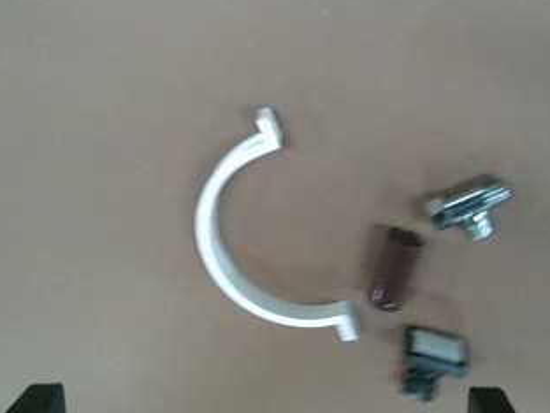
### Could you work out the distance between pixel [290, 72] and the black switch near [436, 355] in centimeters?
25.1

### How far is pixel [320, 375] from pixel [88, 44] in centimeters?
33.6

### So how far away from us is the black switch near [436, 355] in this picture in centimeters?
54.3

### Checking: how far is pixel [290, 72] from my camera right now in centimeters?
50.0

